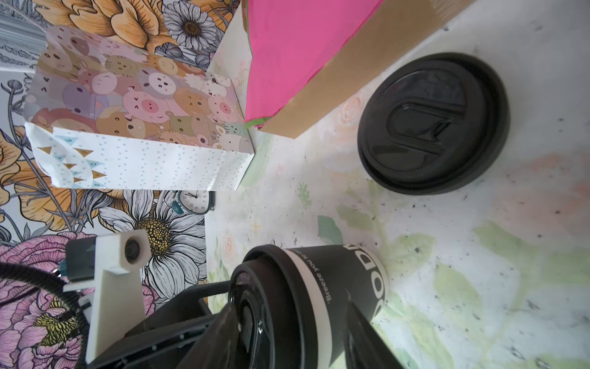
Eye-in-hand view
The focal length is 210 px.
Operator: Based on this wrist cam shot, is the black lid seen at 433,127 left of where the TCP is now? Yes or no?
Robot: no
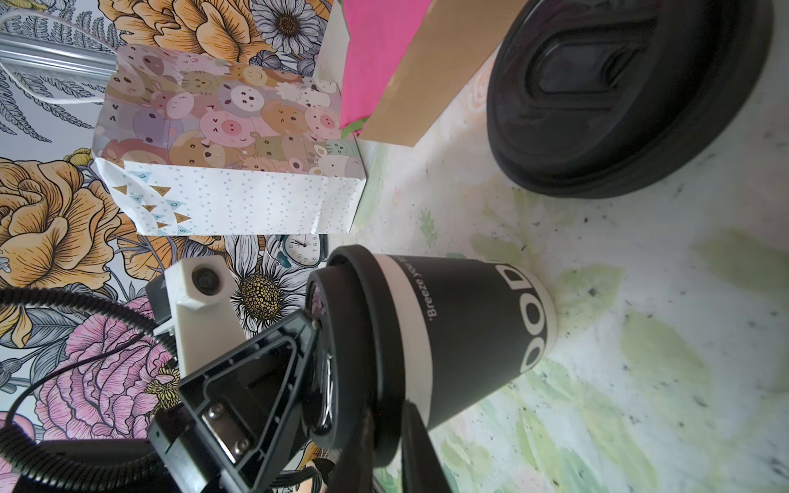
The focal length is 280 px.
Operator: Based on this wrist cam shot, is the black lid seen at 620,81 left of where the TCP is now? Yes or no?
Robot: no
